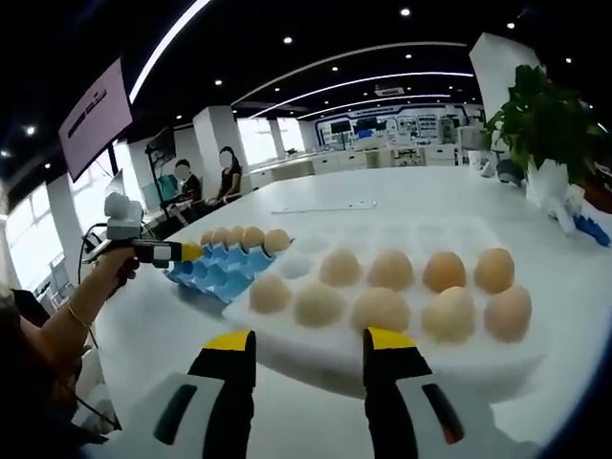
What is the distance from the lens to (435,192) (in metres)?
0.46

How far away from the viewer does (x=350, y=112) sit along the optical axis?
18.742ft

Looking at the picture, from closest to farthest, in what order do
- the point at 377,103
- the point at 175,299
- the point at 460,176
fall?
1. the point at 175,299
2. the point at 460,176
3. the point at 377,103

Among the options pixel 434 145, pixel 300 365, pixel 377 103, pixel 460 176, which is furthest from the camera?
pixel 377 103

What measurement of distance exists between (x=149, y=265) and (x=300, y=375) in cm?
56.1

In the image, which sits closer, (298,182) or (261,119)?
(298,182)

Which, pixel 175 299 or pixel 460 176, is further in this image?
pixel 460 176

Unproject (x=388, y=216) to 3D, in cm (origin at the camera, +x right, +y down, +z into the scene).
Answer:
(16.1, -4.2, 38.7)

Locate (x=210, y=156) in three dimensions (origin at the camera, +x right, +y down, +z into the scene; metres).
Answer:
(-2.213, -1.823, 3.891)

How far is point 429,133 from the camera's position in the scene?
16.916ft

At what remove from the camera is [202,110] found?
3.42 meters

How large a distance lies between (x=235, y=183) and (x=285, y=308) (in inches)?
94.27

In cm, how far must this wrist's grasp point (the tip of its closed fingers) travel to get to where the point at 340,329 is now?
2.1

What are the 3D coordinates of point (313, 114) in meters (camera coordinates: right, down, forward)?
(0.129, -4.155, 5.903)

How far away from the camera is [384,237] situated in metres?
0.25

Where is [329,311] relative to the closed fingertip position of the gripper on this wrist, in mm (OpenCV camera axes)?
(4, 2, 22)

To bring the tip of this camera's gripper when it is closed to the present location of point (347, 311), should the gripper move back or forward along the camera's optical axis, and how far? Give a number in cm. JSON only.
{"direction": "forward", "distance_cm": 2.6}

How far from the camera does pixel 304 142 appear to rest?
608.5cm

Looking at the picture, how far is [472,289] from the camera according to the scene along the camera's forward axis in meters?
0.13

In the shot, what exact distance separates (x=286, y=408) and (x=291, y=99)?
6.18 metres

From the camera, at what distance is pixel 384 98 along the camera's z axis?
5076 millimetres

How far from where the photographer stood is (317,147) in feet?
20.41

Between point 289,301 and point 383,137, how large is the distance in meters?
3.17

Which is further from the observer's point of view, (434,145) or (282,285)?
(434,145)

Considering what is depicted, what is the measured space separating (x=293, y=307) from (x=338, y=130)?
237.36 inches

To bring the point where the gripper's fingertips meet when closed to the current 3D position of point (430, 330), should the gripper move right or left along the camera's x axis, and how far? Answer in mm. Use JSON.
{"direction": "right", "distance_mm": 71}

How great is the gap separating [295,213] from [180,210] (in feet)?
6.72
